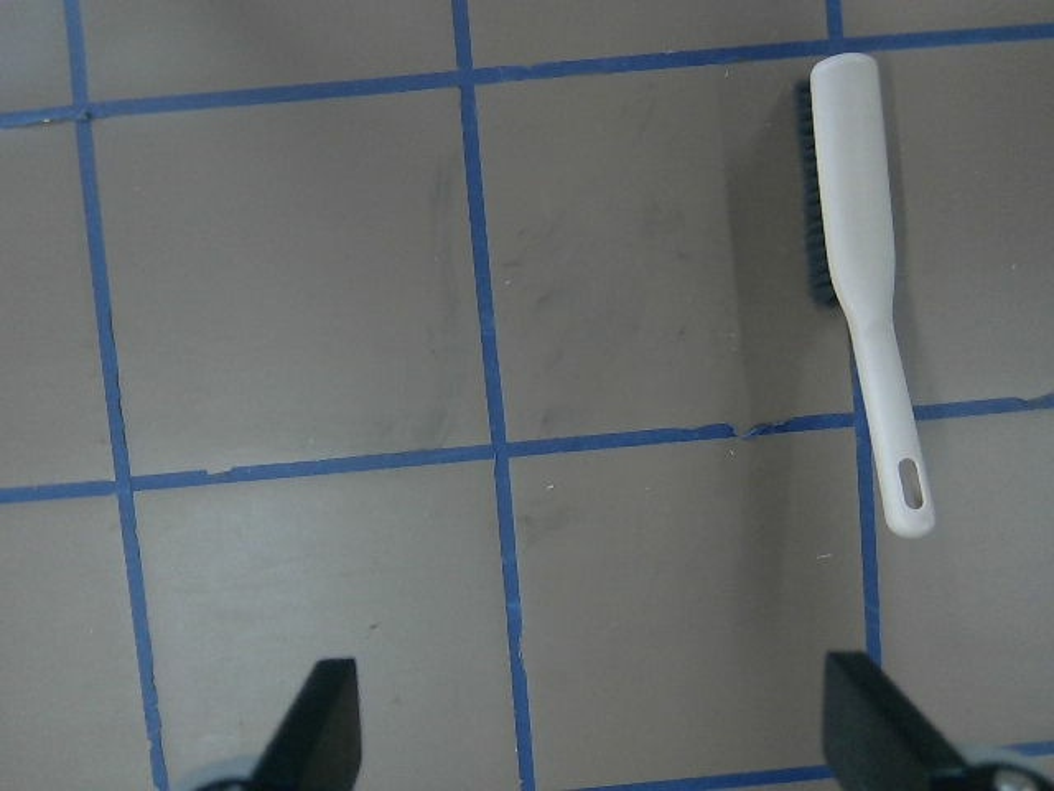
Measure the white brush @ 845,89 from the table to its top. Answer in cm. roughly 8.6 cm
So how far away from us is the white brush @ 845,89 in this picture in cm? roughly 43.1 cm
